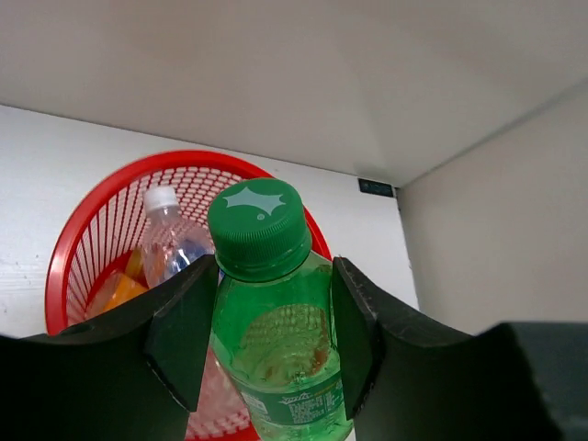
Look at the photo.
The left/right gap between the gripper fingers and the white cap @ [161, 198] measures 12 cm to the left.
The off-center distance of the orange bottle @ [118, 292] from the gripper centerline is 19 cm to the left.
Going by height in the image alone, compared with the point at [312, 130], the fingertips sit lower.
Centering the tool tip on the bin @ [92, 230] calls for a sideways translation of 16 cm to the left.
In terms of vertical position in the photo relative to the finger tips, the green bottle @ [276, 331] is further down.
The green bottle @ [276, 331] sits 3 cm from the gripper's fingertips.
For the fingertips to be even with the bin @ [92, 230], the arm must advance 10 cm.
